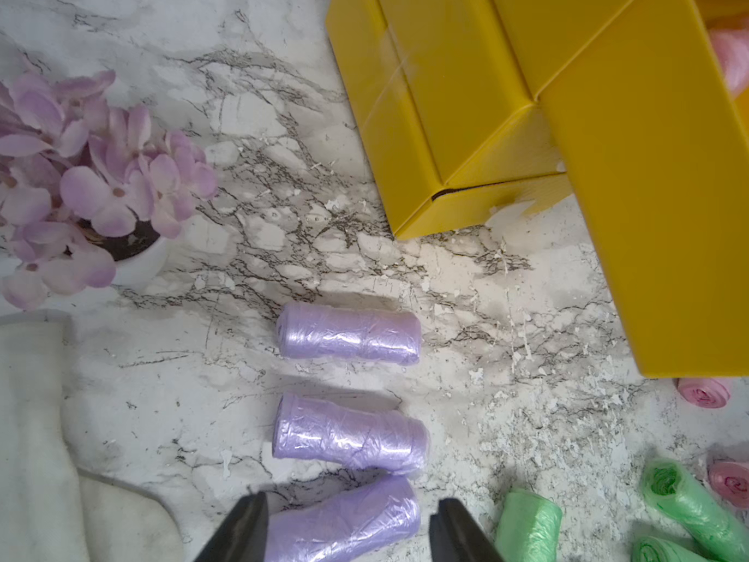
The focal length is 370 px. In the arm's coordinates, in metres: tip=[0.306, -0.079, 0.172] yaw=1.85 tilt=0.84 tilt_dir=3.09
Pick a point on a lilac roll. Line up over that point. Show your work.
Lilac roll: at (320, 330)
Going straight down, the gripper lands at: (261, 463)
Error right in the image ≈ 0.028 m
Error up in the image ≈ 0.076 m
Image right, in the arm's axes = (cos(yaw), sin(yaw)) = (cos(1.85), sin(1.85)) = (-0.276, 0.961)
Image up, in the arm's axes = (-sin(yaw), cos(yaw)) = (-0.961, -0.276)
Move = error right · image right + error up · image up = 0.028 · (-0.276, 0.961) + 0.076 · (-0.961, -0.276) = (-0.081, 0.006) m
Target = tip + move = (0.306, -0.079) + (-0.081, 0.006) = (0.225, -0.073) m
Distance to move = √((-0.081)² + 0.006²) = 0.081 m
Lined up already (within 0.02 m)? 0.081 ≥ 0.02, so no
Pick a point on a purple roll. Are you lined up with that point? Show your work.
Purple roll: at (316, 537)
Going straight down, the gripper lands at: (261, 463)
Error right in the image ≈ 0.029 m
Error up in the image ≈ -0.036 m
Image right, in the arm's axes = (cos(yaw), sin(yaw)) = (cos(1.85), sin(1.85)) = (-0.276, 0.961)
Image up, in the arm's axes = (-sin(yaw), cos(yaw)) = (-0.961, -0.276)
Move = error right · image right + error up · image up = 0.029 · (-0.276, 0.961) + (-0.036) · (-0.961, -0.276) = (0.027, 0.038) m
Target = tip + move = (0.306, -0.079) + (0.027, 0.038) = (0.333, -0.041) m
Distance to move = √(0.027² + 0.038²) = 0.047 m
Lined up (within 0.02 m)? 0.047 ≥ 0.02, so no
